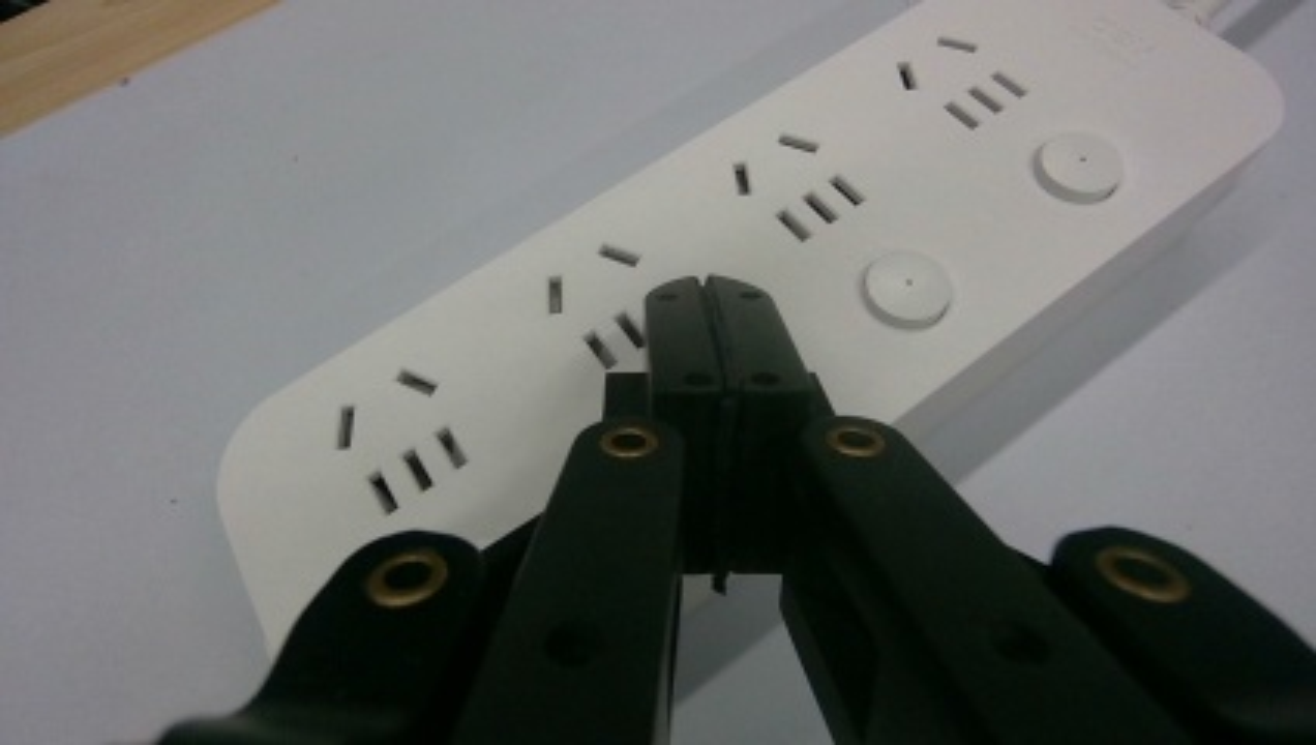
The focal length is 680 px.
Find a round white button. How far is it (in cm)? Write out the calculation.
Pixel: (904, 290)
Edge pixels: (864, 290), (951, 290)
Apparent size = 951 - 864 = 87 px
Real size ~ 1.5 cm
Distance = focal length * real size / apparent size = 680 * 1.5 / 87 = 11.7 cm
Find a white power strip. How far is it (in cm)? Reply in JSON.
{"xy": [805, 234], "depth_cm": 12.2}
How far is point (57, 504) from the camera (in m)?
0.146
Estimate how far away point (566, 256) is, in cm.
12.4
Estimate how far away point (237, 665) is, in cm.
12.8
